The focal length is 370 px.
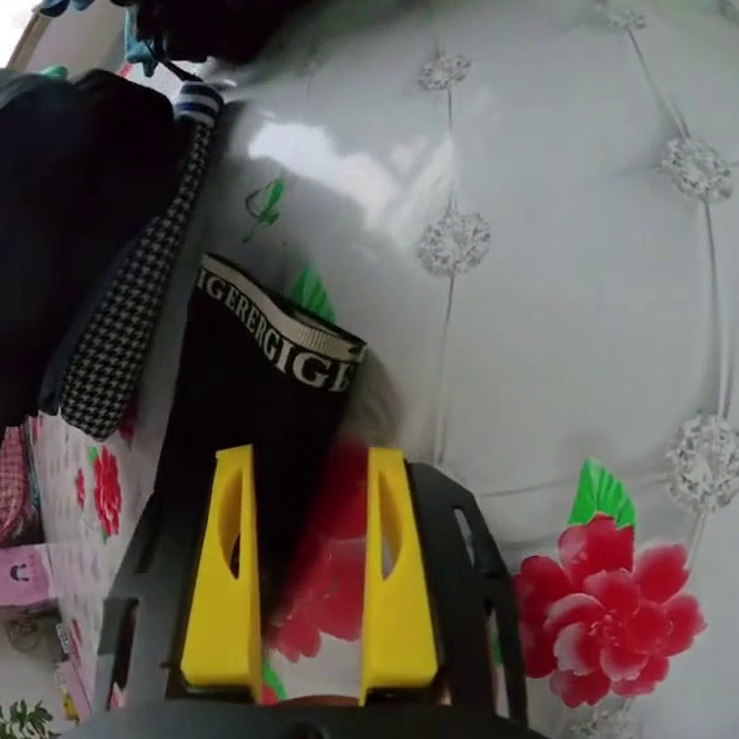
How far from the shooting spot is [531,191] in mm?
167

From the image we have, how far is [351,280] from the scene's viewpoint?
218 millimetres

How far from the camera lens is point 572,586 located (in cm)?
12.7

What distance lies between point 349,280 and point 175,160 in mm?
237

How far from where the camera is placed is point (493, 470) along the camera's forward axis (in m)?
0.16

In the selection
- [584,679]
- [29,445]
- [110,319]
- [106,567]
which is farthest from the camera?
[29,445]

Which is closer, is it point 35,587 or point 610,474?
point 610,474

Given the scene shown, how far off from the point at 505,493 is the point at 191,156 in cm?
40.2

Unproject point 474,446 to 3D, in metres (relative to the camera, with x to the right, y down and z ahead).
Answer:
(0.049, 0.033, 0.164)

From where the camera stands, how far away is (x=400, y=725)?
0.04 metres

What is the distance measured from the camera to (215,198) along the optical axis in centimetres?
33.1

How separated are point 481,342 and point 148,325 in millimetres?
346

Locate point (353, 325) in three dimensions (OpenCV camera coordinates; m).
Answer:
(-0.009, -0.026, 0.213)

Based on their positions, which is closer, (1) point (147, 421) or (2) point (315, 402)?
(2) point (315, 402)

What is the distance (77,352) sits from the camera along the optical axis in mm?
313

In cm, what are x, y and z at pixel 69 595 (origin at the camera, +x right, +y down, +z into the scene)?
(-81.7, 58.9, 64.0)

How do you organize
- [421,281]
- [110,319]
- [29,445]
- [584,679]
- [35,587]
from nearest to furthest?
[584,679] < [421,281] < [110,319] < [35,587] < [29,445]

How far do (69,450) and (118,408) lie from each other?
46.5 centimetres

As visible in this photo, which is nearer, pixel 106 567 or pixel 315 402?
pixel 315 402

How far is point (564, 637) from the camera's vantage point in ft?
0.40

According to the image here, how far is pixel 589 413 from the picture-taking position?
14.0cm

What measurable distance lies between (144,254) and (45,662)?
1.75 metres

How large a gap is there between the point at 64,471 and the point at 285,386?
0.87m
